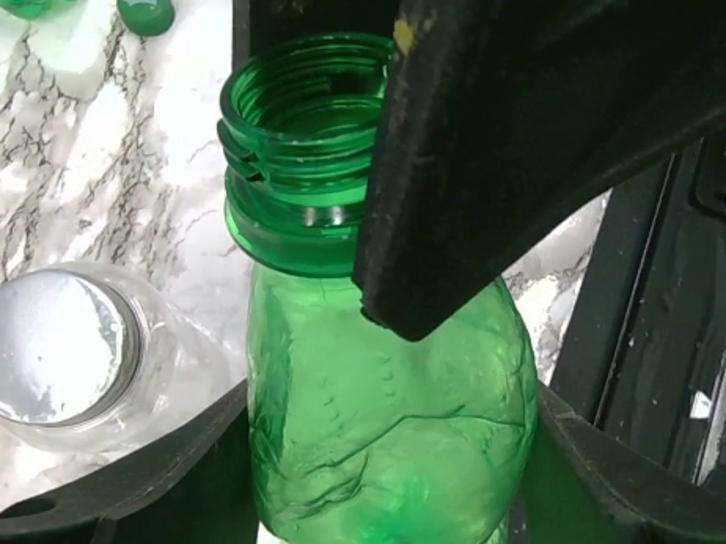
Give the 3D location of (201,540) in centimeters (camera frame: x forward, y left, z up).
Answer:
(9.5, 2.5, -4.2)

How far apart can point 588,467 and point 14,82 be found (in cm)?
39.2

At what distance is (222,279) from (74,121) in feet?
0.409

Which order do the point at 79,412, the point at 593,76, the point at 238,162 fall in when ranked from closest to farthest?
the point at 593,76 → the point at 238,162 → the point at 79,412

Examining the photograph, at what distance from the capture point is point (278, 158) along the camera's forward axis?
3.14 inches

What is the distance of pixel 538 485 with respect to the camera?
4.21 inches

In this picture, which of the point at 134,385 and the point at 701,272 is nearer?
the point at 134,385

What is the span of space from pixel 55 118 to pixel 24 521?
1.137ft

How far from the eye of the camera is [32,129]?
1.204ft

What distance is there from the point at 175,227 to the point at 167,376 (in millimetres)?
138

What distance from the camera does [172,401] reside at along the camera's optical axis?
259 millimetres

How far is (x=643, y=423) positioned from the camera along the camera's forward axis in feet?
1.102

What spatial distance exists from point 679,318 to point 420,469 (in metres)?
0.310

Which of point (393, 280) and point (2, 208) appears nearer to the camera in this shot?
point (393, 280)

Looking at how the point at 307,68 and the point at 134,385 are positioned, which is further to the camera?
the point at 134,385

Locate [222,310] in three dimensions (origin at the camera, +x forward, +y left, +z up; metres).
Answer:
(0.344, 0.076, -0.022)

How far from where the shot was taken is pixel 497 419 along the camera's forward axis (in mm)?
104

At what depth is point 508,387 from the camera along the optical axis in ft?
0.344

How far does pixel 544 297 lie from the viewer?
352 mm

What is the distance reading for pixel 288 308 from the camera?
9.6 centimetres

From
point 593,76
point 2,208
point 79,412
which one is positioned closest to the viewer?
point 593,76

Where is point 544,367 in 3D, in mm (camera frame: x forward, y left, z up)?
(343, -104, -55)

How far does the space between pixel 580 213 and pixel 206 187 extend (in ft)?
0.726
